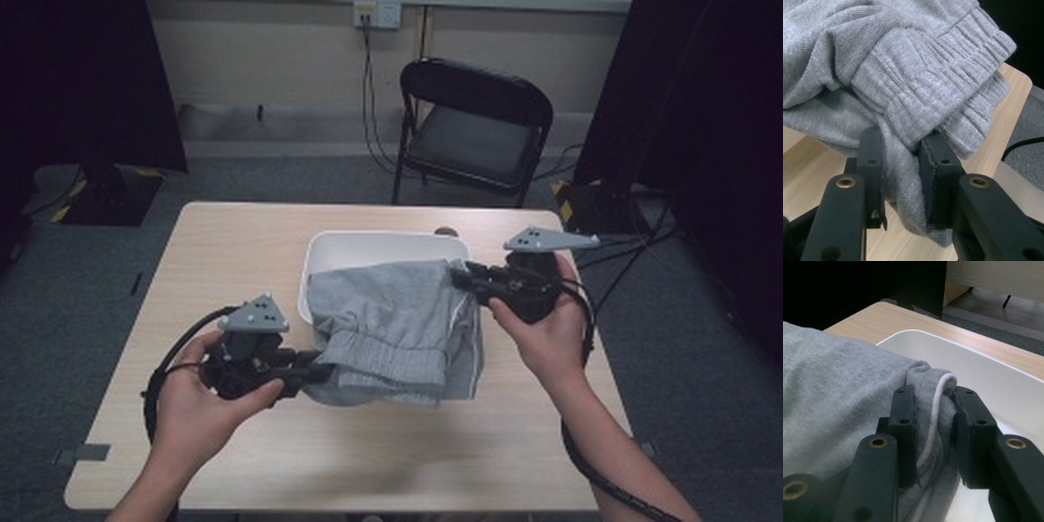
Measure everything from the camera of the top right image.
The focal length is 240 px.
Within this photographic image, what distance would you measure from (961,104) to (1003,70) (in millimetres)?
452

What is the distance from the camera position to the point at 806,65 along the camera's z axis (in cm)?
9.6

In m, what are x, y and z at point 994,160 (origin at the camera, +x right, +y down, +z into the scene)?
(0.119, 0.045, 0.375)

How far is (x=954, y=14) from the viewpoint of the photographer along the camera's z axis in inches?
4.91

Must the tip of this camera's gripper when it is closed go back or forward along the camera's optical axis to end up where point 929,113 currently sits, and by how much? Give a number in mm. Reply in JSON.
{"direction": "back", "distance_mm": 19}

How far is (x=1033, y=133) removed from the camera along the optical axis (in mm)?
1419

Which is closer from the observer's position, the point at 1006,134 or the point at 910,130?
the point at 910,130

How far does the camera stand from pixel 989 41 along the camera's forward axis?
0.400 ft

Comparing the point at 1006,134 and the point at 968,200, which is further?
the point at 1006,134

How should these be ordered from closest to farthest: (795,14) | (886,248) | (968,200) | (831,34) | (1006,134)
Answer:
(968,200) → (831,34) → (795,14) → (886,248) → (1006,134)

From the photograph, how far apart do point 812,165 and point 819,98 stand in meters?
0.20

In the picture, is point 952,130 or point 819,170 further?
point 819,170

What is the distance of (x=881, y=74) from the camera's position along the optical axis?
3.79 inches

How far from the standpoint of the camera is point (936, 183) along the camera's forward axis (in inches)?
3.14

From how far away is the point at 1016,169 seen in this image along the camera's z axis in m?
1.26

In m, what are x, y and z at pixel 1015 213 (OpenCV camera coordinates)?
(0.025, 0.021, 0.063)

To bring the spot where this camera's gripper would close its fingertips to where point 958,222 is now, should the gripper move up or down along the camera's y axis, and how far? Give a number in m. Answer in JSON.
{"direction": "down", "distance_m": 0.022}

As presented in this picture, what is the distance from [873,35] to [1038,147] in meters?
1.46

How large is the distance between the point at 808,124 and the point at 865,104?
0.03m

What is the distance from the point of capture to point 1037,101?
1585mm

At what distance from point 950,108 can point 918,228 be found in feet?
0.16

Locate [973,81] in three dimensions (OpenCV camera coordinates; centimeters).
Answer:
(2.5, -2.1, 10.7)

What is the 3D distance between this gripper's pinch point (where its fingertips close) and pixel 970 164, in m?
0.26

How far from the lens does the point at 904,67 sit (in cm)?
9.6

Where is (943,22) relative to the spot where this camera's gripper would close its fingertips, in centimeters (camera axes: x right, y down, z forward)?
(2.3, -6.2, 0.8)

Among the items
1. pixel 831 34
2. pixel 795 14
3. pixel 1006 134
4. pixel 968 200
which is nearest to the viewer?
pixel 968 200

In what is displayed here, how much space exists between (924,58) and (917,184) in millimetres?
52
